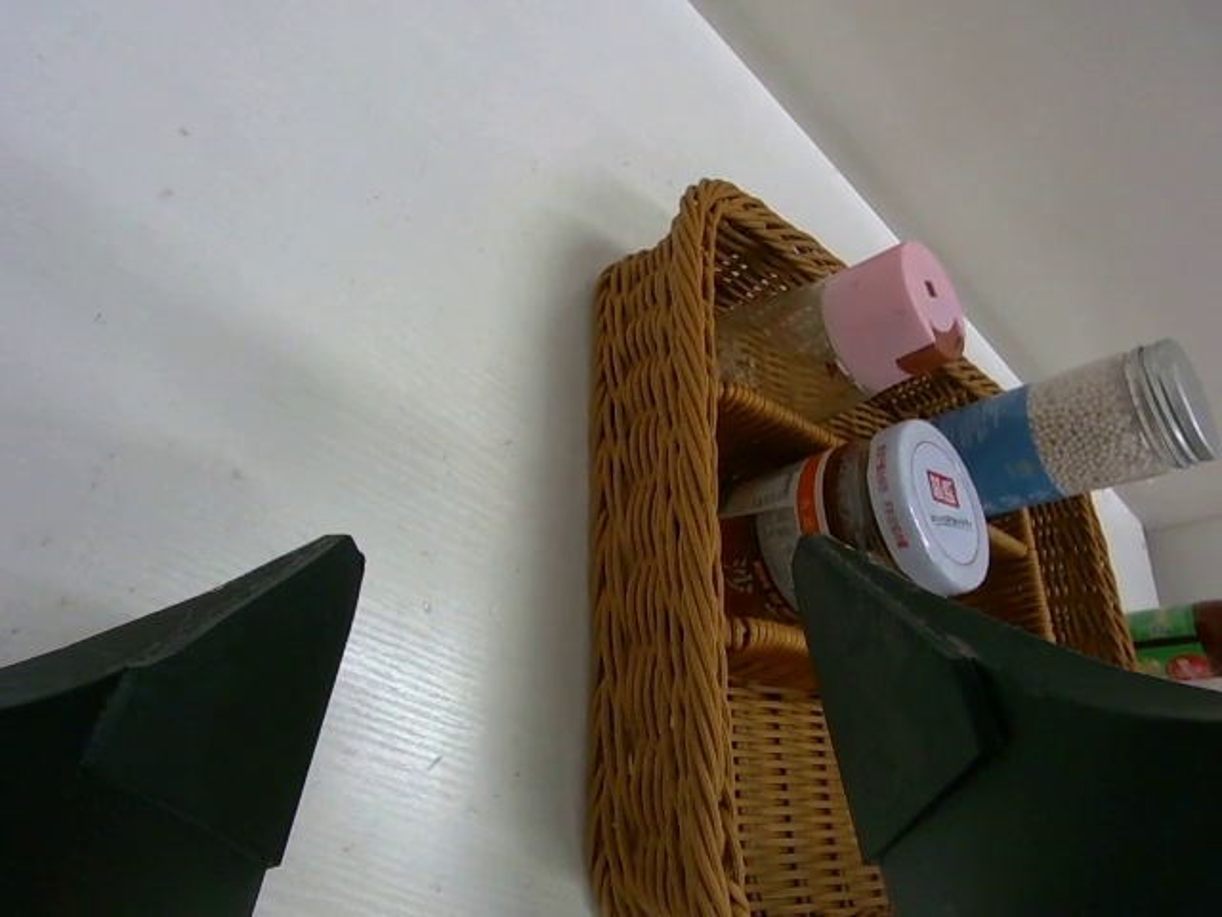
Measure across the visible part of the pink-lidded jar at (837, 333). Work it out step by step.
True size: about 4.6 cm
Opposite edges: (818, 283), (862, 397)
Apparent size = sqrt((862 - 818)^2 + (397 - 283)^2) = 122 px
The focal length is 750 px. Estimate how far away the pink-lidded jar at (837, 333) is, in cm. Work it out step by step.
Distance from the camera = focal length * true size / apparent size = 750 * 4.6 / 122 = 28.3 cm
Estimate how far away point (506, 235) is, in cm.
30.3
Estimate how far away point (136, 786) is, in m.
0.082
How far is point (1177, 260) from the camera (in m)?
0.583
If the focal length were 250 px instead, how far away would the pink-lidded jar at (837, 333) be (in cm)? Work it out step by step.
Distance from the camera = focal length * true size / apparent size = 250 * 4.6 / 122 = 9.4 cm
